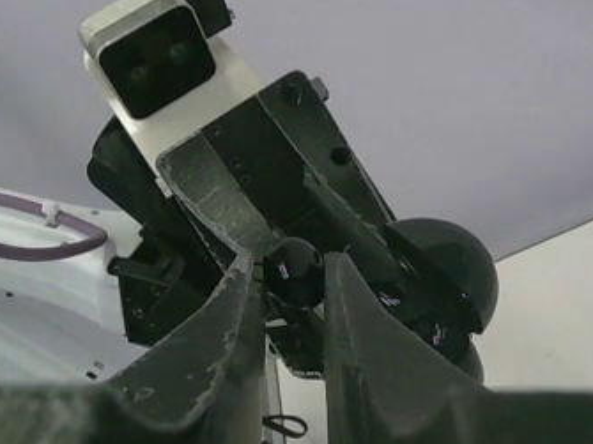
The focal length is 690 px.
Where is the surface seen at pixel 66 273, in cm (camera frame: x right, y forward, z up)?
(-13.3, 40.2, -2.9)

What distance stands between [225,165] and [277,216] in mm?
30

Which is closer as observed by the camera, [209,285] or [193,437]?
[193,437]

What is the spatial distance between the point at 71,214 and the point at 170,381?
35.3 centimetres

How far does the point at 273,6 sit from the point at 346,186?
0.49 meters

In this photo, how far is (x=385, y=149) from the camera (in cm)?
77.4

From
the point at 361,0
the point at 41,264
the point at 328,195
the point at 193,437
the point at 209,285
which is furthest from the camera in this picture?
the point at 361,0

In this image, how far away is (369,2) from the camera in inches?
27.33

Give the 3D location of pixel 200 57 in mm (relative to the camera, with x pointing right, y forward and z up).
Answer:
(-38, 272, 66)

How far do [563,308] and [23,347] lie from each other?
473 mm

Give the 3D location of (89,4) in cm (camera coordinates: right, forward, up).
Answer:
(-20.2, 66.3, 21.3)

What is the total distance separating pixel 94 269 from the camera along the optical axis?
1.286 ft

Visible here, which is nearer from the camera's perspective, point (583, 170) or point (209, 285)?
point (209, 285)

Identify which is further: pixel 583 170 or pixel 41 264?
pixel 583 170

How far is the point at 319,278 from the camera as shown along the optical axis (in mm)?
137

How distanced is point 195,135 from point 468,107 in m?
0.56

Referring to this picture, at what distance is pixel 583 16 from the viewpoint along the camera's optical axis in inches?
28.56

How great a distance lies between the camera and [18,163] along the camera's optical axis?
736 mm

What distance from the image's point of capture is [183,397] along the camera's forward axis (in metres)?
0.08

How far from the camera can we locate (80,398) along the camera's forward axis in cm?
3.5

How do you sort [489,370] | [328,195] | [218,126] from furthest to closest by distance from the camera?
1. [489,370]
2. [218,126]
3. [328,195]

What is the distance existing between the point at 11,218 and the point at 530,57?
1.858 ft

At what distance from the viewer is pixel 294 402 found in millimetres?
705
